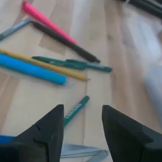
Quick check: fingertips to the green pen @ (76,108), along the approach axis, how far?
Options: 17 centimeters | 9 centimeters | 4 centimeters | 2 centimeters

9 centimeters

